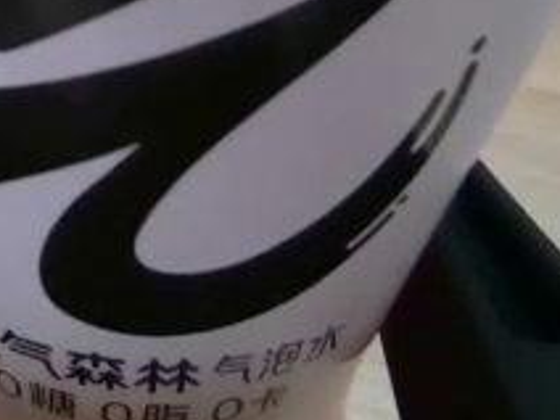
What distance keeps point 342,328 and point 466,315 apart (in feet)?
0.038

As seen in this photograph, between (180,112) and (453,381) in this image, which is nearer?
(180,112)

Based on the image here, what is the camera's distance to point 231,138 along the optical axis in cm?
6.7

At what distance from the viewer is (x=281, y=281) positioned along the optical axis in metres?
0.080

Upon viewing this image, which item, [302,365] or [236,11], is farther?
[302,365]

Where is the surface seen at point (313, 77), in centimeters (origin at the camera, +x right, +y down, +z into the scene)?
(0.2, -1.0, 6.5)

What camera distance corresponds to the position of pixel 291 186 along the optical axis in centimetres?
7.2

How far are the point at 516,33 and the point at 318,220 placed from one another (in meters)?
0.022

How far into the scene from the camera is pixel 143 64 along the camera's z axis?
6.1cm

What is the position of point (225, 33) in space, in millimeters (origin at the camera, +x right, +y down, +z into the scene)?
(-4, -12, 60)

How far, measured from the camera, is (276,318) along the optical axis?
0.083 meters

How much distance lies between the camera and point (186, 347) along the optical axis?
0.268 feet

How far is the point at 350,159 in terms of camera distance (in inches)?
2.87

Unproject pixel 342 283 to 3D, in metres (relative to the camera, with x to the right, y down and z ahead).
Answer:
(0.005, 0.007, 0.085)

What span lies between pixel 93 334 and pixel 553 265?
4.7cm

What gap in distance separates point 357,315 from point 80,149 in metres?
0.037

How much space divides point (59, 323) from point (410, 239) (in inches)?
1.36

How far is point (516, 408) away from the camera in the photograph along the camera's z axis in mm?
82

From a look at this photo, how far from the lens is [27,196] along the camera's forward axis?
0.069 m

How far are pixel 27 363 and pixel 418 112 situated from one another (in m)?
0.043
